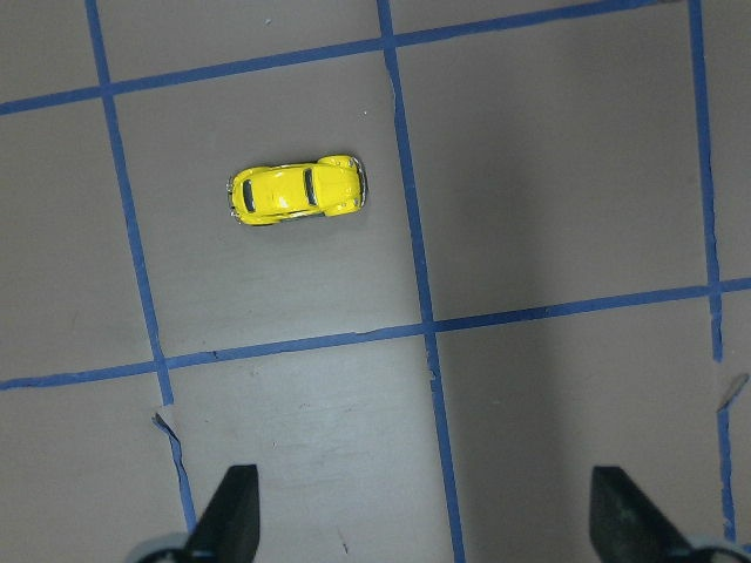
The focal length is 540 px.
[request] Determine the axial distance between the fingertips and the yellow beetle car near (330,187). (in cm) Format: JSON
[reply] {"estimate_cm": 28.3}
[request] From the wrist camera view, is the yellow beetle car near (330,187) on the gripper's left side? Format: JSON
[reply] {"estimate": true}
